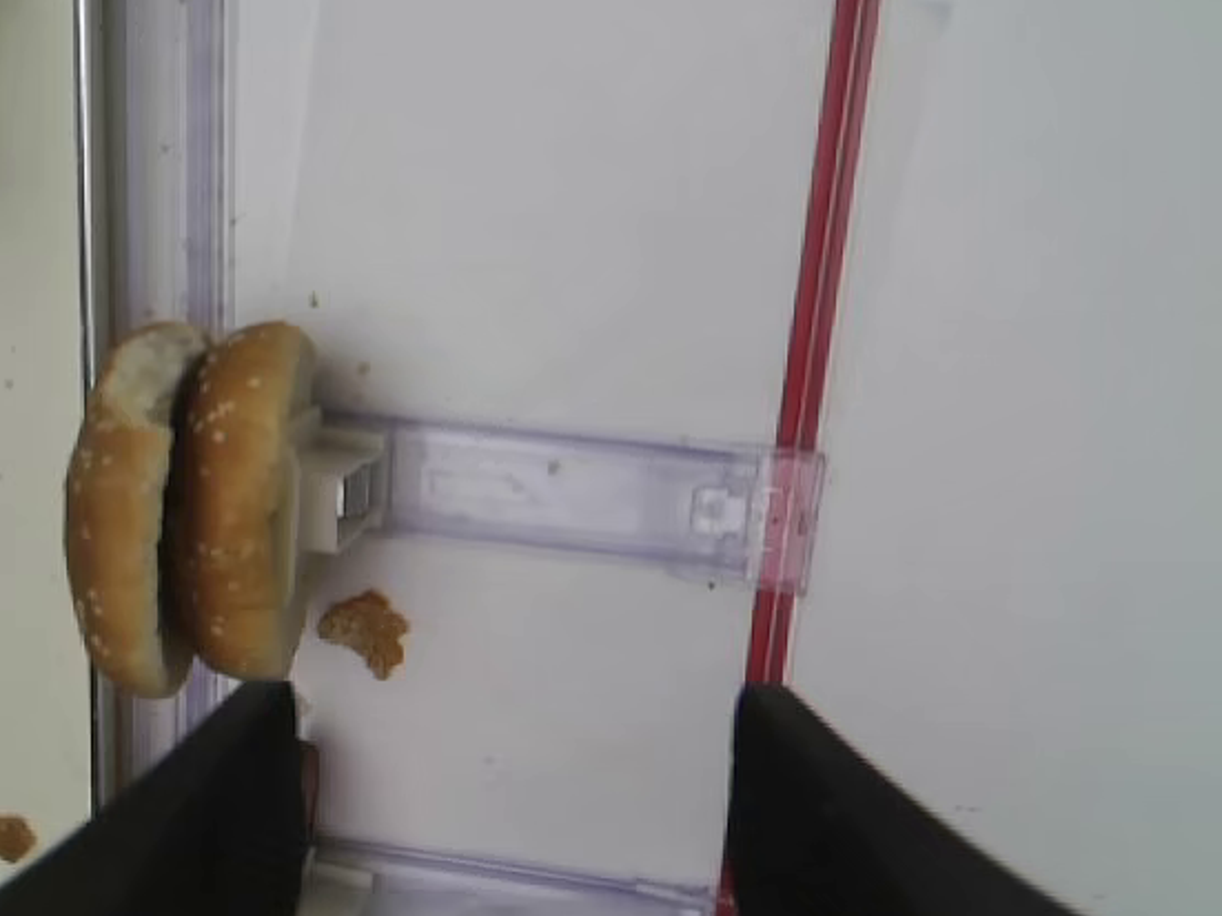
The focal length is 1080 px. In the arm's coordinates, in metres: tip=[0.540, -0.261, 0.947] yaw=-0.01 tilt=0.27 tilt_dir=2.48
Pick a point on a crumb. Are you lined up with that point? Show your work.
Crumb: pixel (362, 624)
Going straight down, the gripper lands at: (654, 452)
Offset right in the picture ≈ -0.081 m
Offset up in the picture ≈ -0.054 m
Picture right, in the arm's axes = (cos(yaw), sin(yaw)) = (cos(-0.01), sin(-0.01)) = (1.000, -0.010)
Picture up, in the arm's axes = (-sin(yaw), cos(yaw)) = (0.010, 1.000)
Move = offset right * picture right + offset up * picture up = -0.081 * (1.000, -0.010) + (-0.054) * (0.010, 1.000) = (-0.082, -0.053) m
Goal = tip + move = (0.540, -0.261) + (-0.082, -0.053) = (0.458, -0.314) m
Length of the move = sqrt((-0.082)^2 + (-0.053)^2) = 0.098 m
Lined up (within 0.02 m)? 0.098 >= 0.02, so no
